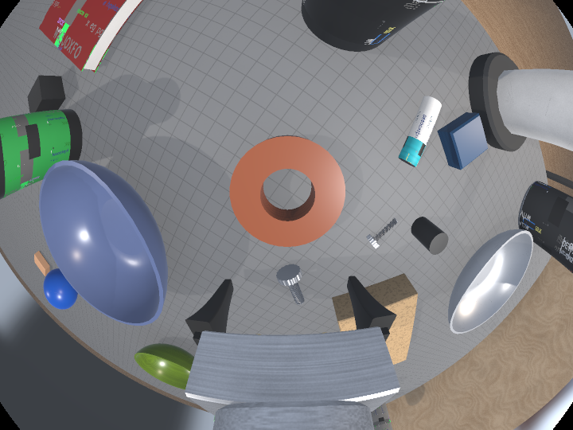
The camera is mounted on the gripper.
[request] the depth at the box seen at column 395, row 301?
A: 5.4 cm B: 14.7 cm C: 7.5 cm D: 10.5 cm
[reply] B
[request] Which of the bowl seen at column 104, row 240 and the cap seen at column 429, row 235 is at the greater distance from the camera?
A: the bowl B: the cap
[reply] A
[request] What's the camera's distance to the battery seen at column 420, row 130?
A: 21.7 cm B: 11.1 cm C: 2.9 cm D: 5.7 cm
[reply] B
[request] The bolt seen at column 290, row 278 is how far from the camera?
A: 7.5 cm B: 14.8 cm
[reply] B
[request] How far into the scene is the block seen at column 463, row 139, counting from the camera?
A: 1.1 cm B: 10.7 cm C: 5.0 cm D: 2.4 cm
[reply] B
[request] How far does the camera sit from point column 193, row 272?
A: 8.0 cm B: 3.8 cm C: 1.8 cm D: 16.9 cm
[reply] D
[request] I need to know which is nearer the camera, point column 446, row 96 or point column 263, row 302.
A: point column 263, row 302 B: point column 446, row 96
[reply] B
